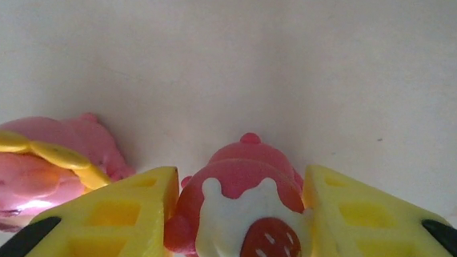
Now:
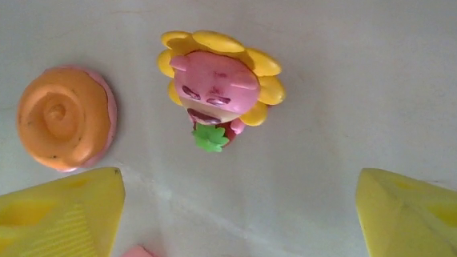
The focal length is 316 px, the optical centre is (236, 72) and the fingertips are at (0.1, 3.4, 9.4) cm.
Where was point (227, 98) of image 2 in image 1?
[13, 209]
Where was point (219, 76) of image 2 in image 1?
out of view
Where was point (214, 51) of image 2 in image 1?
out of view
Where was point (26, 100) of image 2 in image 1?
out of view
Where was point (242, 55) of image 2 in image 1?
[30, 151]
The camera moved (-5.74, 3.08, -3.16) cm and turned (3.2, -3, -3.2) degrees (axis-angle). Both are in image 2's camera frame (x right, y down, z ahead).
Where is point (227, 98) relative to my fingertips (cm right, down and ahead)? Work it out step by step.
Match in image 1: (13, 209)
Lens distortion: small
Without the rotation = (13, 209) rotated by (-3.2, 3, 3.2) degrees = (24, 213)
Shift in x = 24 - 227 = -203 px
Pixels from centre = 24 - 236 = -212 px
Depth = (focal length · move right - pixels from centre · move ahead) / shift = (316 · (-5.74) - (-212) · (-3.16)) / (-203) = (-1813.84 - 669.92) / (-203) = -2483.76 / (-203) = 12.2 cm
Right of the camera = (x - centre x) · depth / focal length = (227 - 236) · 12.2 / 316 = -0.3 cm
Down from the camera = (y - centre y) · depth / focal length = (98 - 72) · 12.2 / 316 = 1.0 cm
From the fingertips = (right, down, depth) - fingertips = (-0.3, 1.0, 12.2) - (0.1, 3.4, 9.4) = (-0.4, -2.4, 2.8) cm
Is that point where the fingertips would close? no
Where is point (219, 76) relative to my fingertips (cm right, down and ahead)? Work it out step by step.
Match in image 1: out of view, so can't triangulate
Estimated depth ≈ 11.9 cm
Right of the camera = (x - centre x) · depth / focal length = (219 - 236) · 11.9 / 316 = -0.6 cm
Down from the camera = (y - centre y) · depth / focal length = (76 - 72) · 11.9 / 316 = 0.2 cm
From the fingertips = (right, down, depth) - fingertips = (-0.6, 0.2, 11.9) - (0.1, 3.4, 9.4) = (-0.7, -3.2, 2.5) cm
Is that point where the fingertips would close? no
